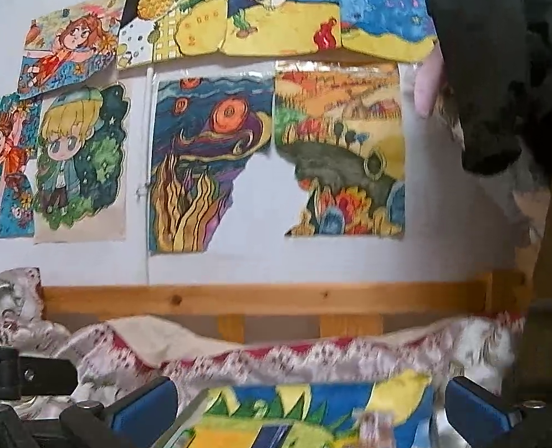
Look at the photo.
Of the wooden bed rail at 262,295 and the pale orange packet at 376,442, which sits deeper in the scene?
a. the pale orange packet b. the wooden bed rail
b
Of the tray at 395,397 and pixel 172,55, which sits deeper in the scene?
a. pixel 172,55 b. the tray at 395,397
a
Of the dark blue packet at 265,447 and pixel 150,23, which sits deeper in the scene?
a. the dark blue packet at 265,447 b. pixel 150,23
b
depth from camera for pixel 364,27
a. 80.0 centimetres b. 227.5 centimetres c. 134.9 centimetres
a
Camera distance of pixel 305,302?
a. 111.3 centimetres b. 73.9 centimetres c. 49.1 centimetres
b
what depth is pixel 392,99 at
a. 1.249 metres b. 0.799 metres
b
